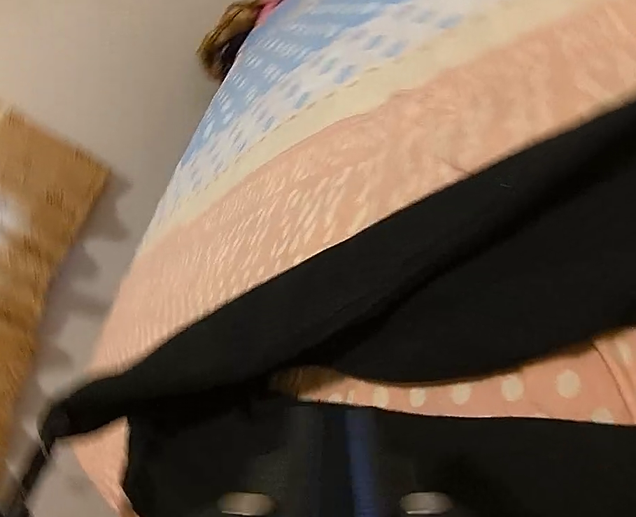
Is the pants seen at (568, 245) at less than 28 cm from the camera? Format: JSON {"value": true}
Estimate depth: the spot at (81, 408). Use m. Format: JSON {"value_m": 0.31}
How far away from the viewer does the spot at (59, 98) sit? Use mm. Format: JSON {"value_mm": 1521}
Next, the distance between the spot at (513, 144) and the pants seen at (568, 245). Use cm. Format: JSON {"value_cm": 10}
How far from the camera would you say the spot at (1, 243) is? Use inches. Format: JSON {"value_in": 49}
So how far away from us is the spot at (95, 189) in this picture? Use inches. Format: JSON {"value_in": 61}
